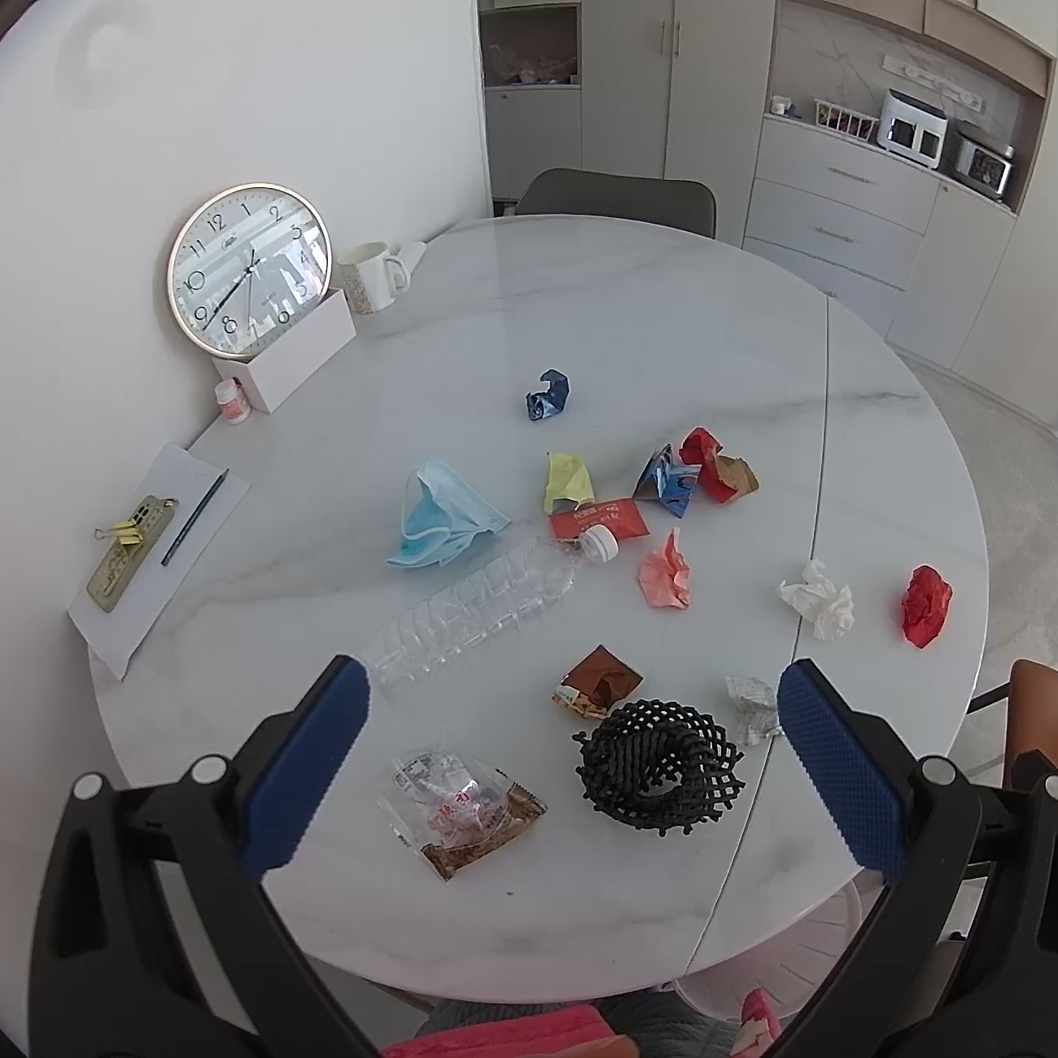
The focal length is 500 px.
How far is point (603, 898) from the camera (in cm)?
29.3
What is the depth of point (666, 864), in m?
0.306
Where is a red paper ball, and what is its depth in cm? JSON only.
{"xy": [927, 607], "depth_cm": 38.5}
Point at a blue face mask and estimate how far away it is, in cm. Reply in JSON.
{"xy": [439, 526], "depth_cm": 43.8}
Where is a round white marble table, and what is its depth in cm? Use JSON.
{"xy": [662, 326], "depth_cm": 68.8}
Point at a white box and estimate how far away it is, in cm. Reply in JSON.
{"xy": [300, 351], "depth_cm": 61.2}
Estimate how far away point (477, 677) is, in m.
0.396
